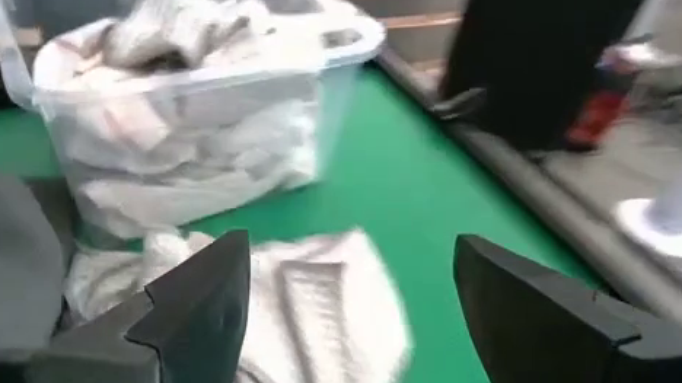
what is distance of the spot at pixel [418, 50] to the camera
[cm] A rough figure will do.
I'd estimate 273 cm.
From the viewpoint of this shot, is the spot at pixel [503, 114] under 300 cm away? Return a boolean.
true
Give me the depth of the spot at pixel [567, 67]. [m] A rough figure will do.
Estimated at 1.81 m.
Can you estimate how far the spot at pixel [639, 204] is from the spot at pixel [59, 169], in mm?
Straight line: 2117 mm.
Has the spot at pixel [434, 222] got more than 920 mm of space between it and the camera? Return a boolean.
false
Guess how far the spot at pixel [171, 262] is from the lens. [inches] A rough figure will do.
Close to 11 in.
